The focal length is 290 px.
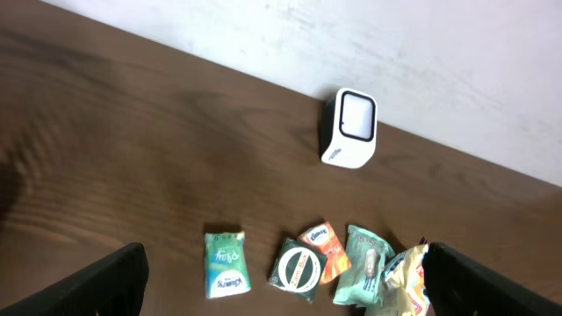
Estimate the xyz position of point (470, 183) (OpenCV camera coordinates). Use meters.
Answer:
(0.430, 0.058, 0.652)

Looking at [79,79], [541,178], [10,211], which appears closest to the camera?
[10,211]

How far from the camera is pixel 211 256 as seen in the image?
342mm

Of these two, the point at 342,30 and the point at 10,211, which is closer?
the point at 10,211

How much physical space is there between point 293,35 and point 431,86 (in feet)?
0.909

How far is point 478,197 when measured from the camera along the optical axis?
640 mm

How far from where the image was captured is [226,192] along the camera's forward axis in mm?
417

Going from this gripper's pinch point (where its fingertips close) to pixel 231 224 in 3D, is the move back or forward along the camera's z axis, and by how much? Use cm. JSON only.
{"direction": "forward", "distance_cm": 30.4}

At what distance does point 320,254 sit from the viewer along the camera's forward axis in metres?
0.381

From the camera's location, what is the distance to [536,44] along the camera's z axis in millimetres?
443

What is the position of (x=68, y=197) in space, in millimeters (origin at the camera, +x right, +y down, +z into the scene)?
(-258, 47, 338)

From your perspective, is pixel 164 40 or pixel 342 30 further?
pixel 164 40

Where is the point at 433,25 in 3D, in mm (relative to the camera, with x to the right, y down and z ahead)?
(228, -202, 430)

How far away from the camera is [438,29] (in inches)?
17.07

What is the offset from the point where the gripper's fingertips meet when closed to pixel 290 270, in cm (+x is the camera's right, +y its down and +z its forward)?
(1.0, 11.2, 27.3)

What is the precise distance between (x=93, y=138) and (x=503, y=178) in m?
0.884

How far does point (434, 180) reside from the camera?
60.8cm

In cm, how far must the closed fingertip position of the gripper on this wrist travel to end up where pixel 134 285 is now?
4.7

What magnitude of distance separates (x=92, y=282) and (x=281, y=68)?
0.491m

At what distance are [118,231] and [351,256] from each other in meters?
0.317

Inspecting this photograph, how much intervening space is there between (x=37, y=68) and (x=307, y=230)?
0.445 metres

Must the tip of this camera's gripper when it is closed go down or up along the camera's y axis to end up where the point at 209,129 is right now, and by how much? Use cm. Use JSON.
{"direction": "up", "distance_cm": 8.0}

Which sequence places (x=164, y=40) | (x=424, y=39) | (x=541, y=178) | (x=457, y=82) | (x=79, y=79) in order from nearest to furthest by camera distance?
(x=79, y=79) → (x=424, y=39) → (x=164, y=40) → (x=457, y=82) → (x=541, y=178)

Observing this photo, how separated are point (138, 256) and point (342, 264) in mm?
360

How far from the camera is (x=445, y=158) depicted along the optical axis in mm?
659

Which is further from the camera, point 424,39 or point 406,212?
point 406,212

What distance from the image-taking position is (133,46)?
0.469m
